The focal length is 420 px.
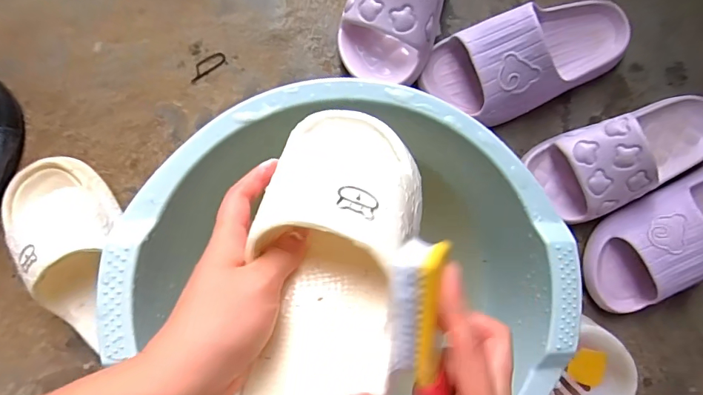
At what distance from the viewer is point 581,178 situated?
0.449 metres

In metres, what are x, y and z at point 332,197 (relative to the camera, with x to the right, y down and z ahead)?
(-0.010, 0.000, 0.245)

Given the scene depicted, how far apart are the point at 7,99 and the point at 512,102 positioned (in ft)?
1.782

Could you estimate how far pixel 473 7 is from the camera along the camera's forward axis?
0.511 metres

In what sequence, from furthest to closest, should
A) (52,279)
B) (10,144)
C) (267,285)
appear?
1. (10,144)
2. (52,279)
3. (267,285)

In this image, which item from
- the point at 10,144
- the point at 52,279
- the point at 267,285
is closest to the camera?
the point at 267,285

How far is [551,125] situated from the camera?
1.656 feet

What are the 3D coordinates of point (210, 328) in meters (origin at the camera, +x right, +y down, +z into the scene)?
(-0.070, 0.067, 0.218)

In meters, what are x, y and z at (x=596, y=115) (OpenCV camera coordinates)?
(0.304, -0.101, 0.503)

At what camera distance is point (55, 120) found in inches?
19.49

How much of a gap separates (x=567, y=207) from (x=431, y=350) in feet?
1.073

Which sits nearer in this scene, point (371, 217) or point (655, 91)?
point (371, 217)

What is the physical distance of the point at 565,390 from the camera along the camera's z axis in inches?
18.17

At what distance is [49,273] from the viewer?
41.8 centimetres

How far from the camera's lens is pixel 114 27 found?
0.498 meters

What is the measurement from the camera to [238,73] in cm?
50.2

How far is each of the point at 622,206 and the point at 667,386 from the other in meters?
0.232

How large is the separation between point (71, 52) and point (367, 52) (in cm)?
32.3

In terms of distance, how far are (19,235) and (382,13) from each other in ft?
1.366

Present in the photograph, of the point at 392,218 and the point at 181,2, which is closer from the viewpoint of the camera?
the point at 392,218

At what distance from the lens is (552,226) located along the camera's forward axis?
0.342m

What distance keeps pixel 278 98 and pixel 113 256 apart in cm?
17.4

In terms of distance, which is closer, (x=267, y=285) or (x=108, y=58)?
(x=267, y=285)
